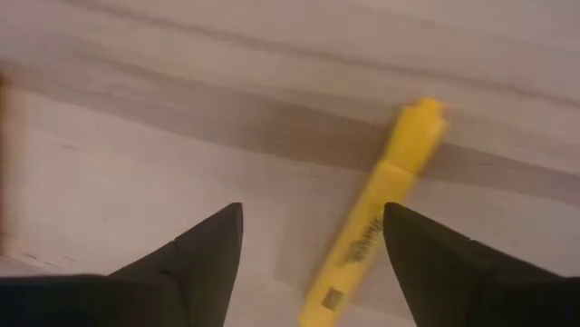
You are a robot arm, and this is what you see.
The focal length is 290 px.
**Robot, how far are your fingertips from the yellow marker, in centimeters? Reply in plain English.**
5.5 centimeters from the fingertips.

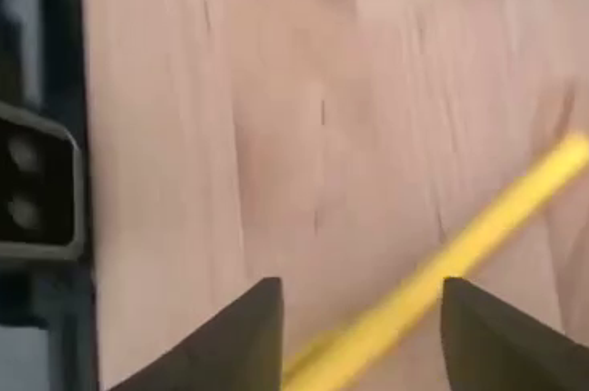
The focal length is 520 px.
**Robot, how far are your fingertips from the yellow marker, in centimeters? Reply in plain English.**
4.9 centimeters from the fingertips.

